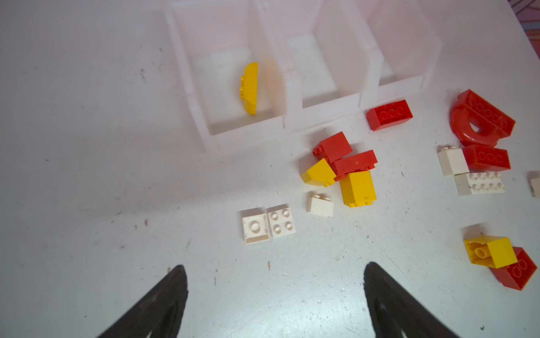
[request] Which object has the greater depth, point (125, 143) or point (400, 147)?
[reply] My answer is point (400, 147).
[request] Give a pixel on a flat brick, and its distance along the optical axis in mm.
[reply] (389, 114), 306mm
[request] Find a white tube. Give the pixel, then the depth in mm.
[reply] I don't see a white tube.
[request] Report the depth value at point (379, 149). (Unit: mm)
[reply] Maybe 315mm.
